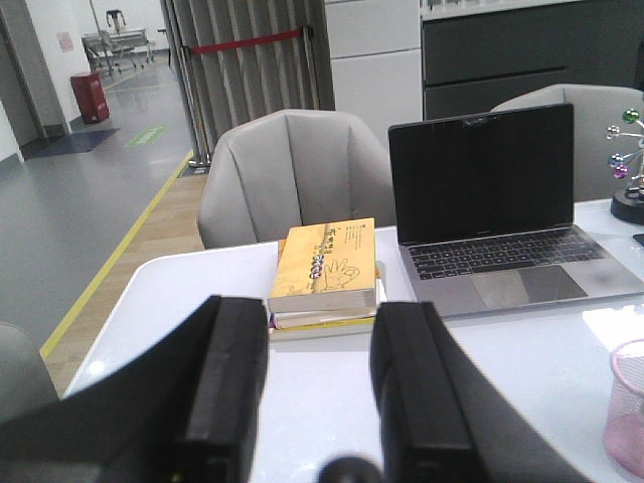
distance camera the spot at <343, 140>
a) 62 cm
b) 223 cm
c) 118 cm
c
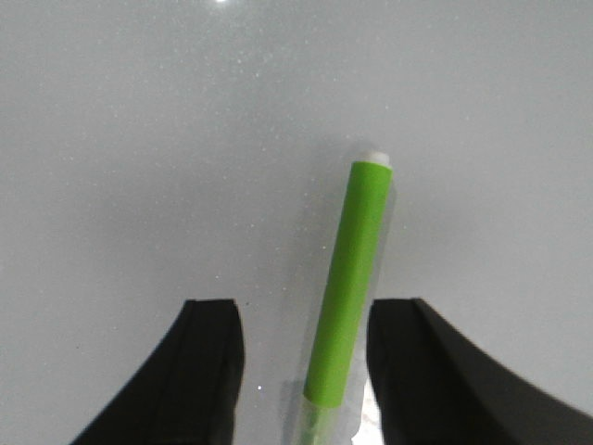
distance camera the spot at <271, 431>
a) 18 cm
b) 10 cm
a
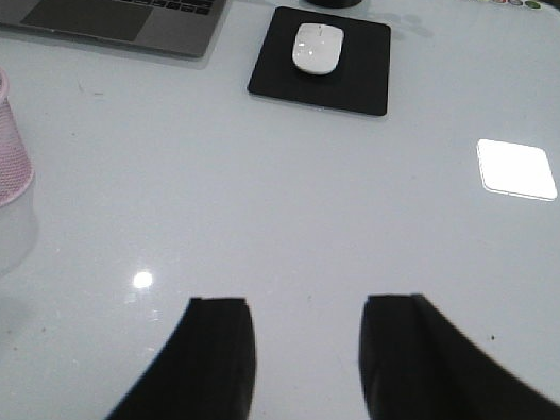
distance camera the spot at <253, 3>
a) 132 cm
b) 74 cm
b
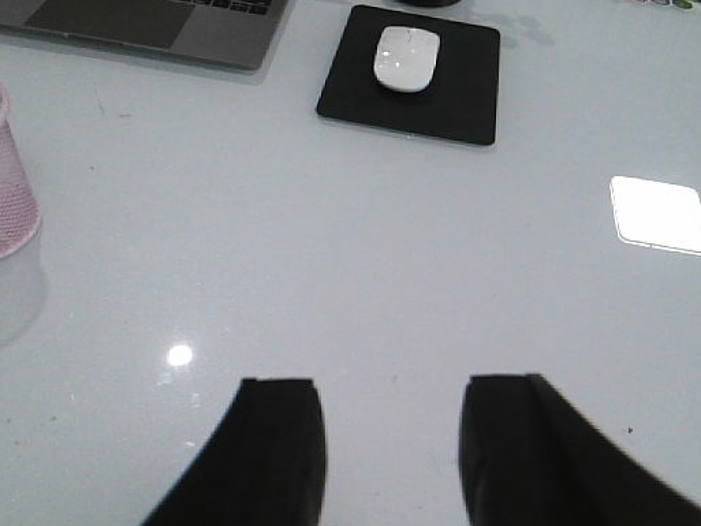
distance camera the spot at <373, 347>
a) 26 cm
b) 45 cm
b
